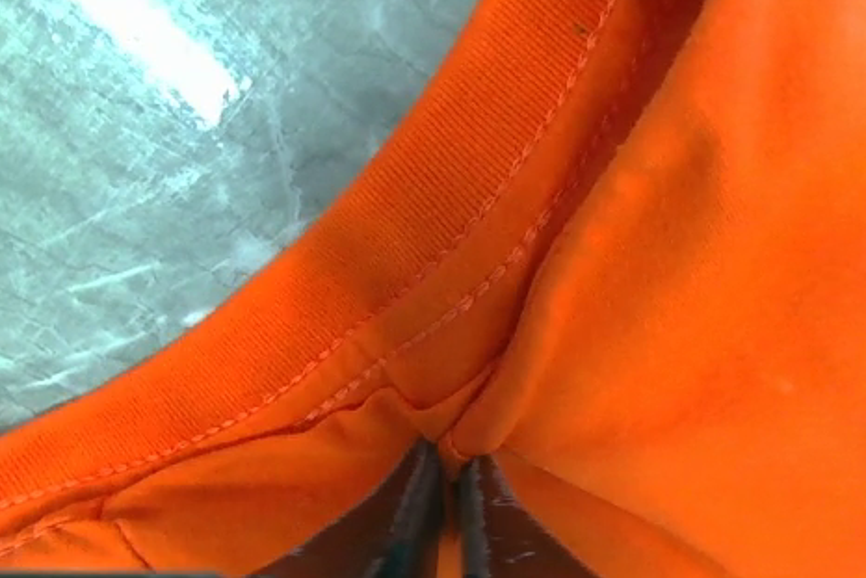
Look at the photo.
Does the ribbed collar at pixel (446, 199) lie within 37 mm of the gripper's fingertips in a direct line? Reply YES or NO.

NO

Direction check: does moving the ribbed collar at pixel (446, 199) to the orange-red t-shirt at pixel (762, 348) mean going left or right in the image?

right

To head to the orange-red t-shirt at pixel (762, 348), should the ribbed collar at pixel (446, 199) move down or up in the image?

down

